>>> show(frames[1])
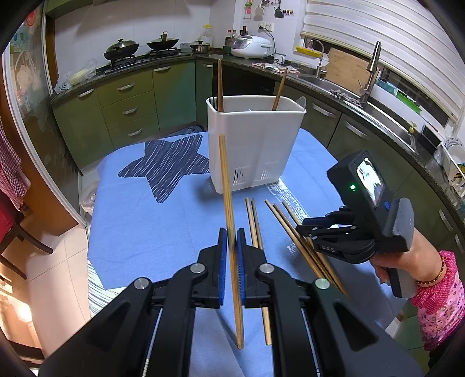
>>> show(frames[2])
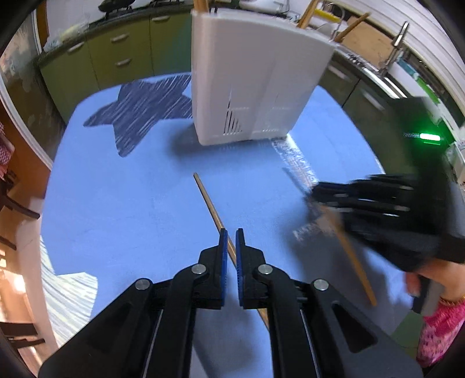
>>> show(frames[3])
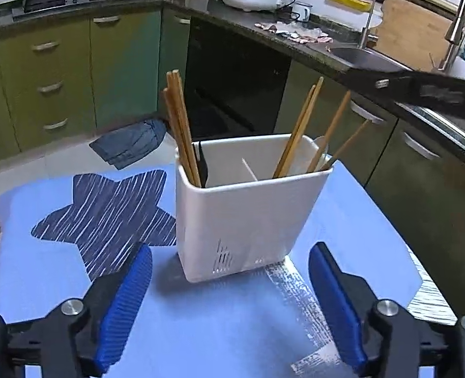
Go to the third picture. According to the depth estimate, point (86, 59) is 1287 mm from the camera.
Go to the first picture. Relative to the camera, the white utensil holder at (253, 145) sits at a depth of 254 mm.
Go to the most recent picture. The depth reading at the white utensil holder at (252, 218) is 281 mm.
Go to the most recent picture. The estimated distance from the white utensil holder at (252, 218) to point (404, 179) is 669 mm.
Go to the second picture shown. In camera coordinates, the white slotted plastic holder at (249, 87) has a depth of 151 mm.
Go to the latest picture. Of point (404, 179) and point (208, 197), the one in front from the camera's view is point (208, 197).
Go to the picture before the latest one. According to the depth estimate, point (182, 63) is 1255 mm from the camera.
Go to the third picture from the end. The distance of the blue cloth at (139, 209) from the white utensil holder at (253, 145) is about 219 mm.
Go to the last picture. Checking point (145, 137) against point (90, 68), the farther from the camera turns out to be point (145, 137).
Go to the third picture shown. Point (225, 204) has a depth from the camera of 250 mm.
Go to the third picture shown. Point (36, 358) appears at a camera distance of 63 mm.
